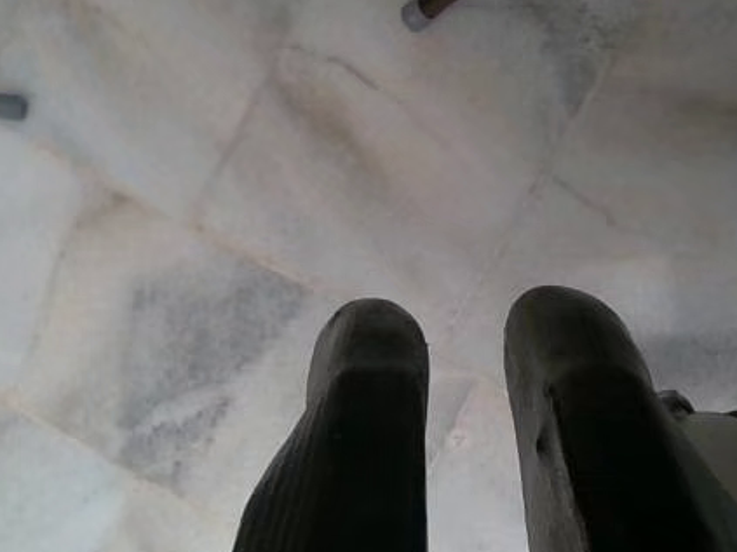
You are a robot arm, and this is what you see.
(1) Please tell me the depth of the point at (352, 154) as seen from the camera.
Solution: 663 millimetres.
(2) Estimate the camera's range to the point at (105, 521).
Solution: 727 millimetres.
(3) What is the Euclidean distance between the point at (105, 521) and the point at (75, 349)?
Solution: 177 millimetres.
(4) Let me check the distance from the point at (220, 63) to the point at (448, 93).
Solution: 223 millimetres.
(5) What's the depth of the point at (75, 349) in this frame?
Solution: 734 millimetres.
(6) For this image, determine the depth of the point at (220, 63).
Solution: 694 millimetres.
